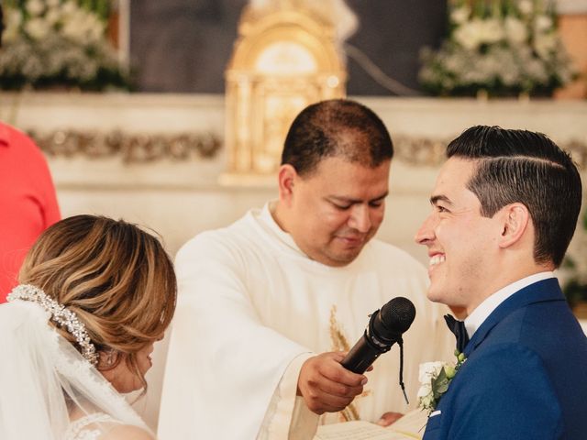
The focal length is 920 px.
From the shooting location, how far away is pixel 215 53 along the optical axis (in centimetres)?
819

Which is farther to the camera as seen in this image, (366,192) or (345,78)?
(345,78)

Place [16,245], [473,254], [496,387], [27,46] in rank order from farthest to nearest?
1. [27,46]
2. [16,245]
3. [473,254]
4. [496,387]

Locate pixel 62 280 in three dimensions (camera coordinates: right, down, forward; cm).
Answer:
(-53, 14, 212)

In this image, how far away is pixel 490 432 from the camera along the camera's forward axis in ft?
6.12

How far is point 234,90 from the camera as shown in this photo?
23.7 ft

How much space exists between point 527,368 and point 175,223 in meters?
5.58

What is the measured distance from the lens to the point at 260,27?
7203 millimetres

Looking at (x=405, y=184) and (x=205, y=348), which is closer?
(x=205, y=348)

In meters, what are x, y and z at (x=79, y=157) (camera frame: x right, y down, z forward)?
(-1.71, -0.50, 7.31)

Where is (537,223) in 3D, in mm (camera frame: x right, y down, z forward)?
(576, 8, 2158)

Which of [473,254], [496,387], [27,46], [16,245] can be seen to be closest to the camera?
[496,387]

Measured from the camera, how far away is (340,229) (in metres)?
3.49

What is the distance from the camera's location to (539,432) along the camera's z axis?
6.08 feet

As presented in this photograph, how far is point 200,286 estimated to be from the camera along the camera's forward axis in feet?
11.0

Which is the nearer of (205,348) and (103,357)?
(103,357)

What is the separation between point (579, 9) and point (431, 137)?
6.46 ft

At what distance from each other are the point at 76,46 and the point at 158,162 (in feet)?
3.66

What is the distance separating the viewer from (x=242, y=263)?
359 centimetres

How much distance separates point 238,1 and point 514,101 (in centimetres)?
264

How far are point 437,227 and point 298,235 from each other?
4.48ft

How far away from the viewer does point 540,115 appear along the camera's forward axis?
7.16 m

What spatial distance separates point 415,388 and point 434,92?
14.5 feet
